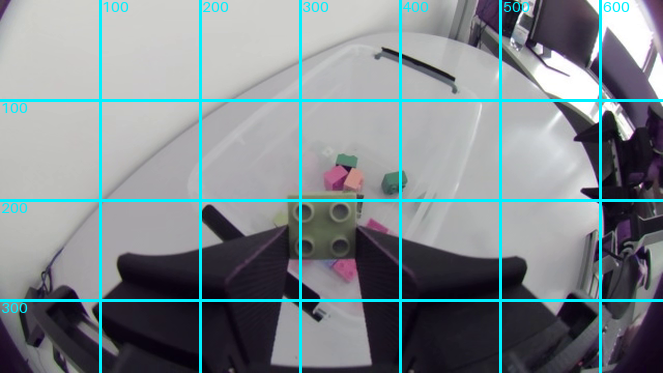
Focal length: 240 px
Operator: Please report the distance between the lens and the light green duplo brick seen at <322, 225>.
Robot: 10.7 centimetres
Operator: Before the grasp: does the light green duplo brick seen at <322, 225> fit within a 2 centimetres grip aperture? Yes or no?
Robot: no
